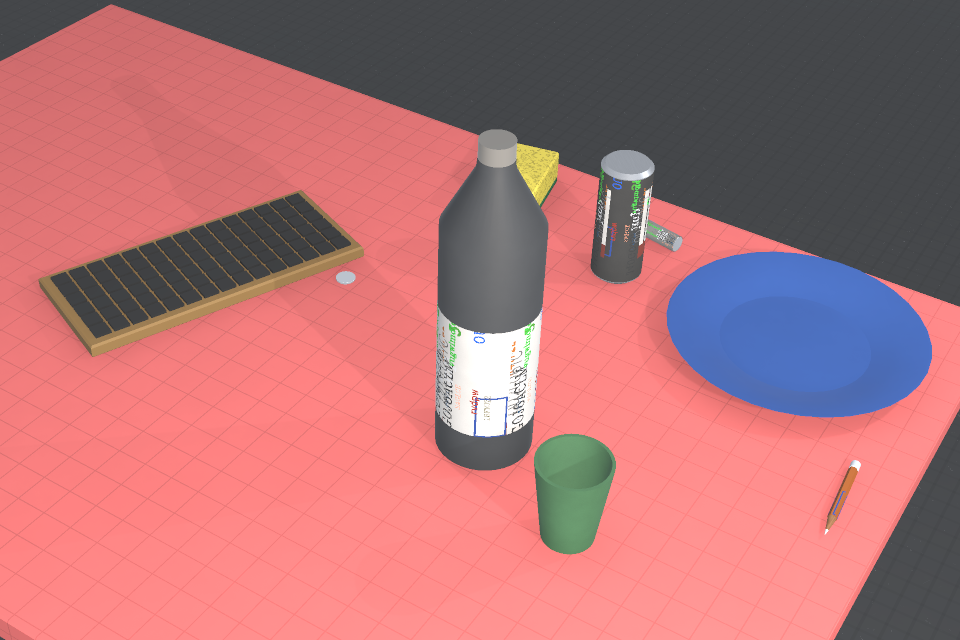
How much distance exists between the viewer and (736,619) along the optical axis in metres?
1.123

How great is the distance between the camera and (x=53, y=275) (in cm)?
141.9

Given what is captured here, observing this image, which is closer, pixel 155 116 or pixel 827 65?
pixel 155 116

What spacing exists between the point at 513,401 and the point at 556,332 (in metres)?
0.210

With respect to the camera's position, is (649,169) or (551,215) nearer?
(649,169)

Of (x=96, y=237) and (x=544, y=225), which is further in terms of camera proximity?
(x=96, y=237)

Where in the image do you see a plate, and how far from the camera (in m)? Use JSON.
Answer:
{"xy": [799, 334], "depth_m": 1.401}

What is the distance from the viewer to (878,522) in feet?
3.971

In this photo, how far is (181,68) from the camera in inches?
70.30

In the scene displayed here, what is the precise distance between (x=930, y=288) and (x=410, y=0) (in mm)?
1605

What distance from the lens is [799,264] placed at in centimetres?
147.1

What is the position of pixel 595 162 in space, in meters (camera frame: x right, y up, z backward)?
(0.254, 0.347, -3.117)

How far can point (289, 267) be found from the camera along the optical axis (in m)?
1.443

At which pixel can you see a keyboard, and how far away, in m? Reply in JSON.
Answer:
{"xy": [197, 271], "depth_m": 1.427}

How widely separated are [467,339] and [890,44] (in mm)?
2759

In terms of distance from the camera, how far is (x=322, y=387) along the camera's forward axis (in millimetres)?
1322

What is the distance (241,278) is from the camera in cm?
142.1

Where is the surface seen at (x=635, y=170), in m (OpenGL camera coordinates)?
(0.152, 0.146, -1.385)

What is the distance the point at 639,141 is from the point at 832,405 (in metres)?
1.948
